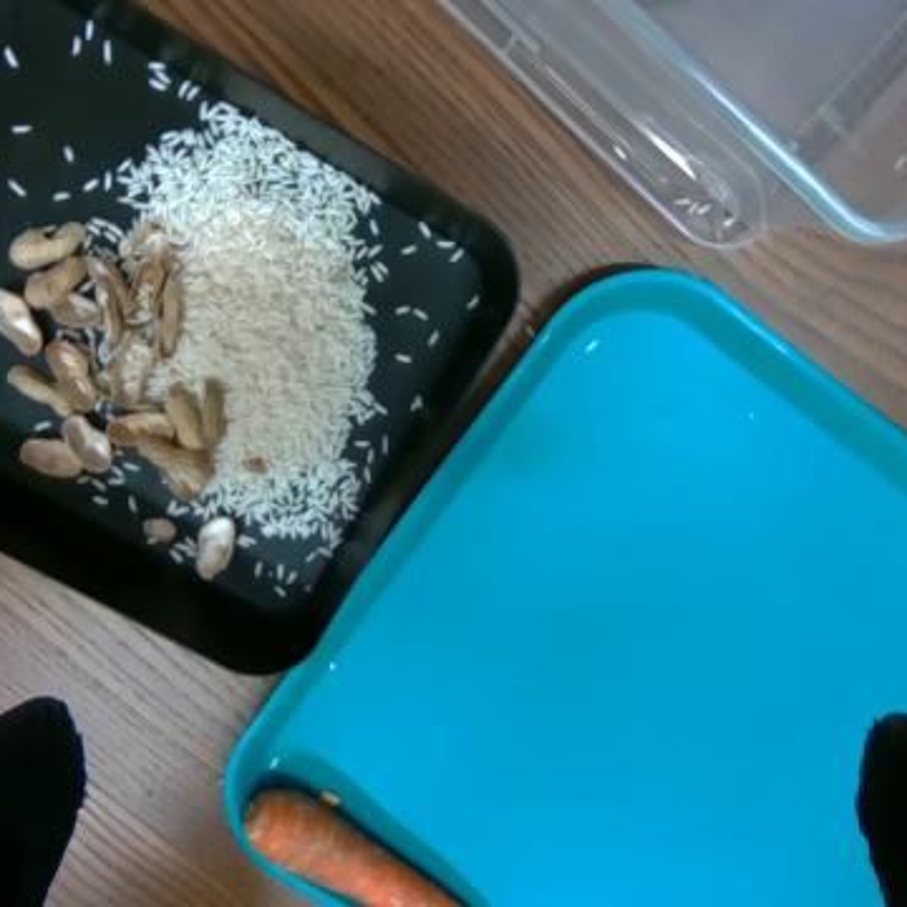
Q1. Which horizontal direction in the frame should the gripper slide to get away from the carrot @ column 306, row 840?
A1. right

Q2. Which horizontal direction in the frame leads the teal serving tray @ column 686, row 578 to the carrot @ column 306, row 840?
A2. left

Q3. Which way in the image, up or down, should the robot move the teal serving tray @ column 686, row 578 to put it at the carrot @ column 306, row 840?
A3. down

